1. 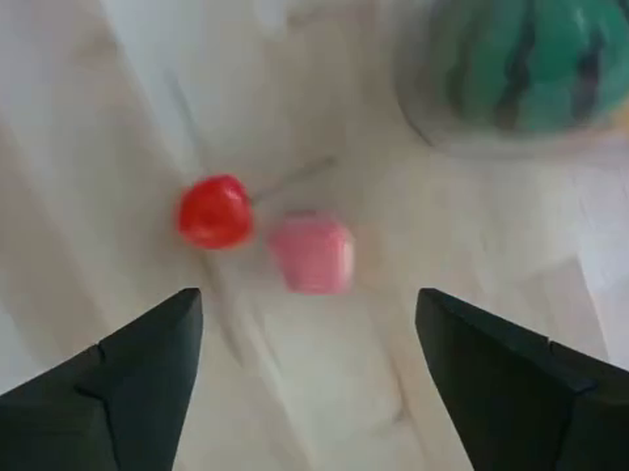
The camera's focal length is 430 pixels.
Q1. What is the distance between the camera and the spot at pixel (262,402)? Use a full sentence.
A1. The spot at pixel (262,402) has a depth from the camera of 6.3 in.

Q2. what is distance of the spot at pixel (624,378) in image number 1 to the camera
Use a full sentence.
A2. Measured from the camera, the spot at pixel (624,378) in image number 1 is 2.6 in away.

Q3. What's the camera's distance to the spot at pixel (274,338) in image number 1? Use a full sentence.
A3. The z-distance from the camera to the spot at pixel (274,338) in image number 1 is 6.2 in.

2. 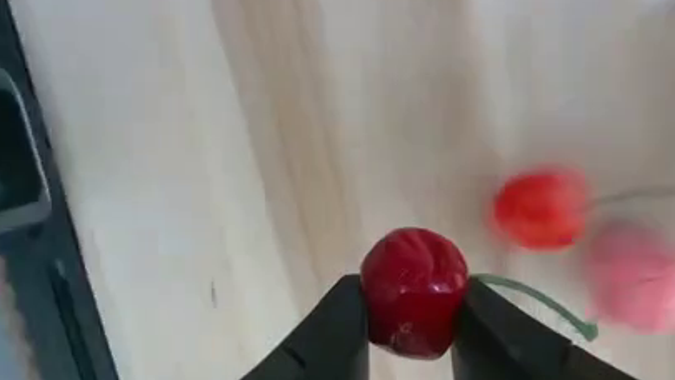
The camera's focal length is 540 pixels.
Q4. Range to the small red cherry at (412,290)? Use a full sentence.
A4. The small red cherry at (412,290) lies at roughly 3.6 in from the camera.

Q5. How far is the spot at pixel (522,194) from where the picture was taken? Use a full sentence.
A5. The distance between the lens and the spot at pixel (522,194) is 5.8 in.

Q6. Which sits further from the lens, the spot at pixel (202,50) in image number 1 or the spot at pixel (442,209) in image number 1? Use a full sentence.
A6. From the camera's viewpoint, the farther of the spot at pixel (442,209) in image number 1 and the spot at pixel (202,50) in image number 1 is the spot at pixel (442,209) in image number 1.

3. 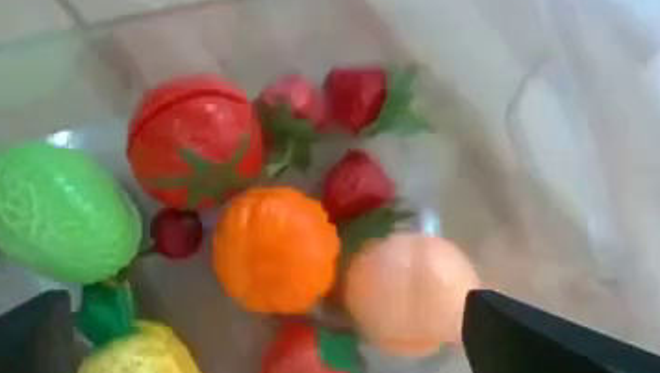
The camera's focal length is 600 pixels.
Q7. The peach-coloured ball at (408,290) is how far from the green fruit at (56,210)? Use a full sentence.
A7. A string stretched from the green fruit at (56,210) to the peach-coloured ball at (408,290) would measure 5.4 in.

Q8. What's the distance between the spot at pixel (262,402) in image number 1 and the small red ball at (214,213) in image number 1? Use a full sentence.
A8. The spot at pixel (262,402) in image number 1 and the small red ball at (214,213) in image number 1 are 3.0 in apart.

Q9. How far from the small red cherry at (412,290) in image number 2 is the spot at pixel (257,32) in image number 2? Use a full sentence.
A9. The actual distance between the spot at pixel (257,32) in image number 2 and the small red cherry at (412,290) in image number 2 is close to 4.2 in.

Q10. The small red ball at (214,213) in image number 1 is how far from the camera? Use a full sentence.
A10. The small red ball at (214,213) in image number 1 lies at roughly 5.2 in from the camera.

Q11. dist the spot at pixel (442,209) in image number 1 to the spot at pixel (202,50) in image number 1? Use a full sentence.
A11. As the crow flies, the spot at pixel (442,209) in image number 1 to the spot at pixel (202,50) in image number 1 is 4.1 in.

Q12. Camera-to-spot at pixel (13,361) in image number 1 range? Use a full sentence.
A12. Judging by eye, the spot at pixel (13,361) in image number 1 is 5.5 in from the camera.

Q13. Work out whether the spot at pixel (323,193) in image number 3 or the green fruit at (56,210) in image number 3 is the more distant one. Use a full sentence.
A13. Comparing how far the spot at pixel (323,193) in image number 3 and the green fruit at (56,210) in image number 3 are from the camera, the farther is the spot at pixel (323,193) in image number 3.

